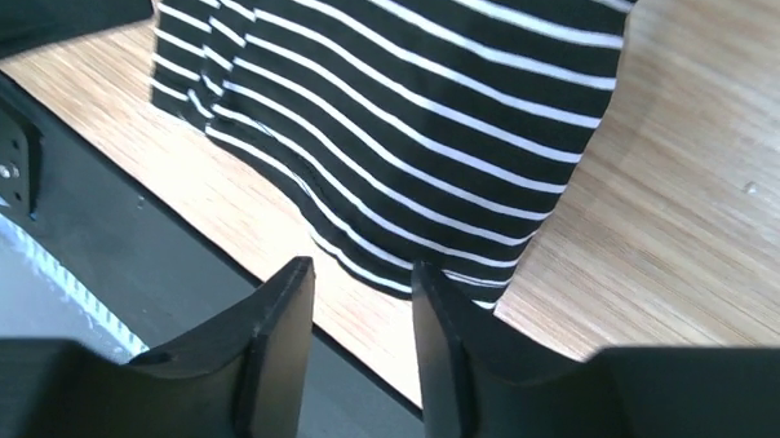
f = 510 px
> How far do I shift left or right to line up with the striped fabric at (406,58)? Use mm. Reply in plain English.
The lateral offset of the striped fabric at (406,58) from the gripper fingertips is 13 mm to the right.
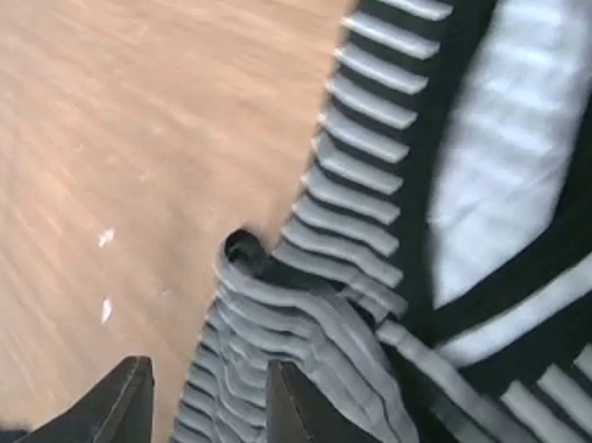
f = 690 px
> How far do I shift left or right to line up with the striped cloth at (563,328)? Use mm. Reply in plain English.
The lateral offset of the striped cloth at (563,328) from the gripper fingertips is 90 mm to the right.
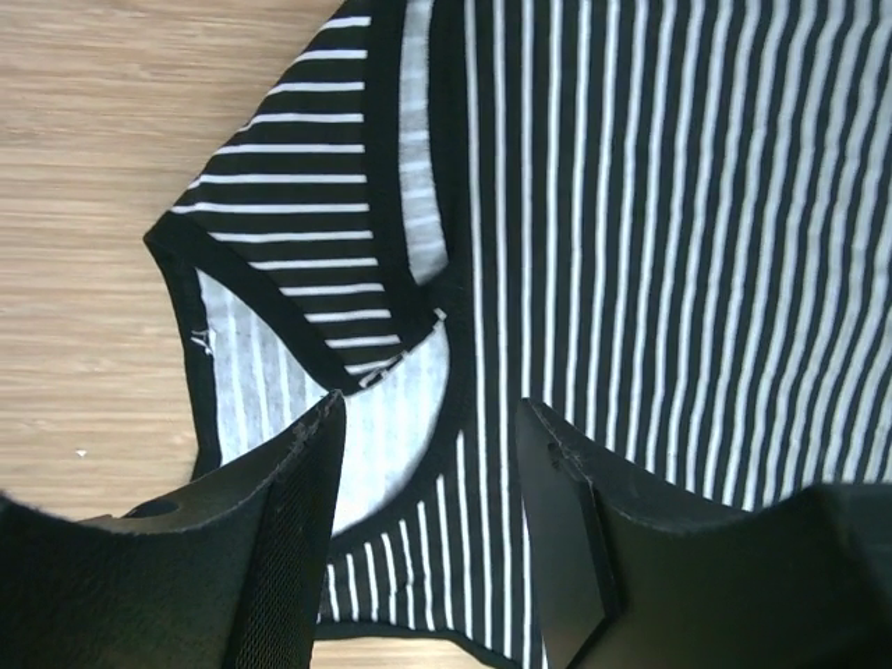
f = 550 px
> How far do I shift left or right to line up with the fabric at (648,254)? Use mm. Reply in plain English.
The lateral offset of the fabric at (648,254) from the gripper fingertips is 82 mm to the right.
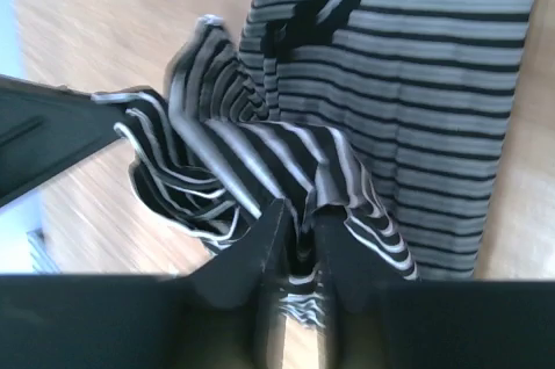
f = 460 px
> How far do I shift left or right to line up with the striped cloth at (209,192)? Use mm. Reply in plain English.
The lateral offset of the striped cloth at (209,192) from the gripper fingertips is 40 mm to the left.
